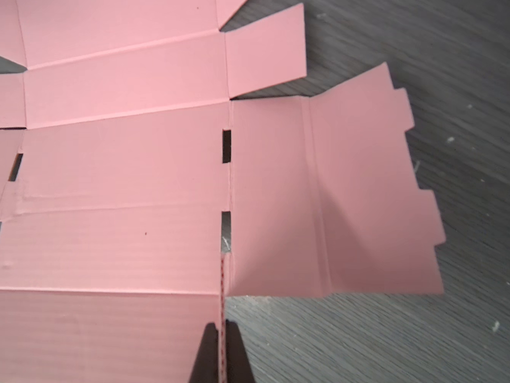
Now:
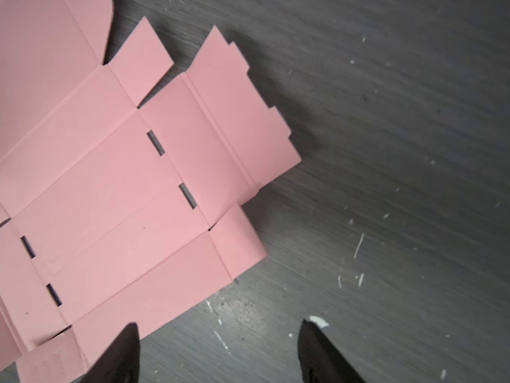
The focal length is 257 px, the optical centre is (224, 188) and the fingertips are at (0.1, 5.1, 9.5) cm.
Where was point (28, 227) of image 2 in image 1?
[33, 148]
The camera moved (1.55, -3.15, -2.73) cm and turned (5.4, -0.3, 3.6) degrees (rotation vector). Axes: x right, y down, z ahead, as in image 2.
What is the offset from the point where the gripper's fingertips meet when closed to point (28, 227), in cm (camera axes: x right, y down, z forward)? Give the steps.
In image 1: (33, 148)
Lens distortion: small, but non-square pixels can throw off triangulation
Depth ≈ 21.8 cm
Right of the camera ≈ -16.6 cm
Down from the camera ≈ 3.1 cm
Offset = (right, down, depth) - fingertips = (-16.6, 3.1, 21.8) - (0.1, 5.1, 9.5) = (-16.7, -2.0, 12.3) cm
Between the fingers? no
